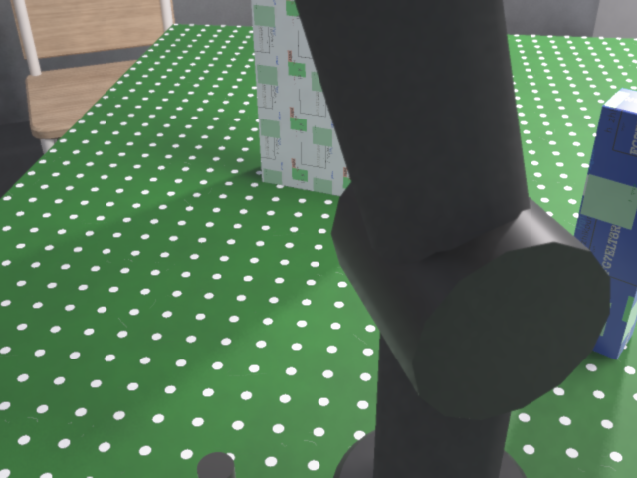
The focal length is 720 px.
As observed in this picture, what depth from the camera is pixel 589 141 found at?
790 mm

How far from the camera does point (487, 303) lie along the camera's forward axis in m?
0.244

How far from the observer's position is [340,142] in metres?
0.246

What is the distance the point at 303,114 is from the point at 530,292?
44.4cm

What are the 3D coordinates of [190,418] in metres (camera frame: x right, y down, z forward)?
(-0.081, 0.114, 0.459)

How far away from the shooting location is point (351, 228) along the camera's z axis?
29.6 centimetres

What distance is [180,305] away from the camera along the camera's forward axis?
557mm

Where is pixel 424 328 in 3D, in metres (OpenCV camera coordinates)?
(0.035, 0.030, 0.240)

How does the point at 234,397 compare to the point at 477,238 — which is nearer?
the point at 477,238

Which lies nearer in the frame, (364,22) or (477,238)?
(364,22)

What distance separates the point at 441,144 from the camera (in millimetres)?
221

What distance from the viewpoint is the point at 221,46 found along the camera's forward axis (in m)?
1.073

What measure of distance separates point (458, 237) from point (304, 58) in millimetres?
424

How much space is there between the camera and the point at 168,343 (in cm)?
52.0

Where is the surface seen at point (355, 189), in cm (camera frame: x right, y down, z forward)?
(1.3, -1.8, 25.8)

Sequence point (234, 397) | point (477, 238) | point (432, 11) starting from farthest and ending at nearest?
point (234, 397), point (477, 238), point (432, 11)

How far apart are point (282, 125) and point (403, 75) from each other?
18.81 inches

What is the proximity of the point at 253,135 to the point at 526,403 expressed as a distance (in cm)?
58.1

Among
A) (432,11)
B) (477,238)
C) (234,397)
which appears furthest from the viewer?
(234,397)

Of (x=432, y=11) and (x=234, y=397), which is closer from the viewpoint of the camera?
(x=432, y=11)

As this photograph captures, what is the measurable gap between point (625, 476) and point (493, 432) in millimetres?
161

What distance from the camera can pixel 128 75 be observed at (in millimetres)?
975

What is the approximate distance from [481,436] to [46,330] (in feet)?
1.161
